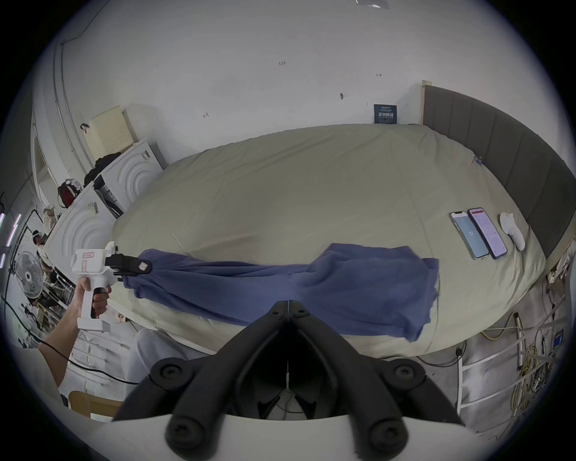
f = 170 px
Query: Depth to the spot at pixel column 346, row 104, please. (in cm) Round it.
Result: 89 centimeters.
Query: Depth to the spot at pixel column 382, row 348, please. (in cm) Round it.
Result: 20 centimeters.
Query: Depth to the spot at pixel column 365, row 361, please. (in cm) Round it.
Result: 5 centimeters.
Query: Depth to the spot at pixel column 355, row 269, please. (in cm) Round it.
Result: 26 centimeters.
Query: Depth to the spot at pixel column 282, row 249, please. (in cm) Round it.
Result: 35 centimeters.
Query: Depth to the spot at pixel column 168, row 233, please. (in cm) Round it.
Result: 48 centimeters.
